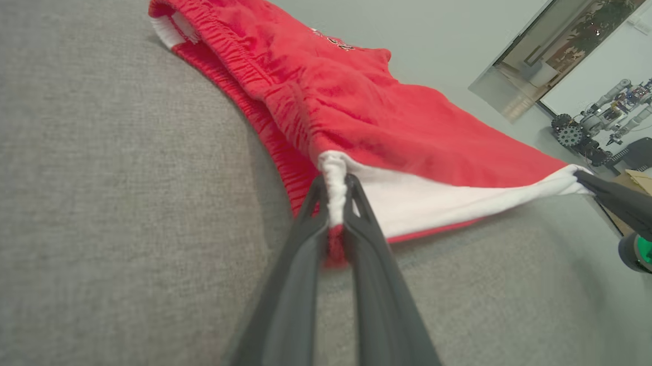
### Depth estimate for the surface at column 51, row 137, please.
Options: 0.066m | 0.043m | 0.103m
0.103m

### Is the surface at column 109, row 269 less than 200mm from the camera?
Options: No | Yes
Yes

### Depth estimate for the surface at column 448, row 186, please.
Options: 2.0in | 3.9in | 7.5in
7.5in

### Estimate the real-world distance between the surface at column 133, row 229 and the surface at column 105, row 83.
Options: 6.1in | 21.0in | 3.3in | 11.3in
3.3in

